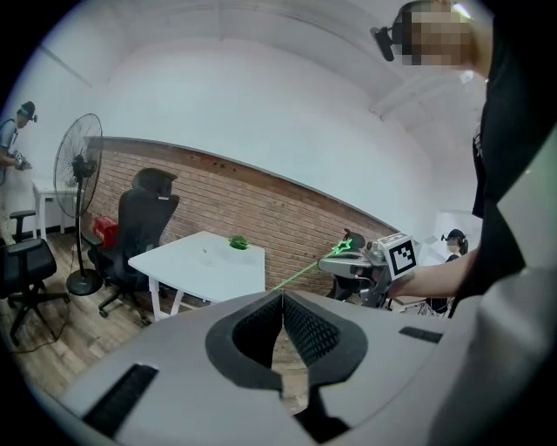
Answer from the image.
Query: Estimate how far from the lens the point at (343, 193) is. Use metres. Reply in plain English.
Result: The camera sees the point at (343, 193) at a depth of 1.215 m.
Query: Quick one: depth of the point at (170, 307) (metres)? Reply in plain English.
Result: The distance between the lens and the point at (170, 307) is 0.928 m.
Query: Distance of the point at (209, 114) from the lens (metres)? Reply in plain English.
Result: The depth of the point at (209, 114) is 0.902 m.
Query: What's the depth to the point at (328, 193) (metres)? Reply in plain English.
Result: The camera's distance to the point at (328, 193) comes out to 1.186 m.
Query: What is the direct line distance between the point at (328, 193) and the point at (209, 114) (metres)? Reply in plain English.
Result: The real-world distance between the point at (328, 193) and the point at (209, 114) is approximately 1.338 m.
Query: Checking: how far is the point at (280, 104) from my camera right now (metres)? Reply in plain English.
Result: From the look of it, the point at (280, 104) is 1.002 m from the camera.
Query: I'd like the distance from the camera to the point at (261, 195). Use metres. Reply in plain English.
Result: The distance from the camera to the point at (261, 195) is 1.210 m.
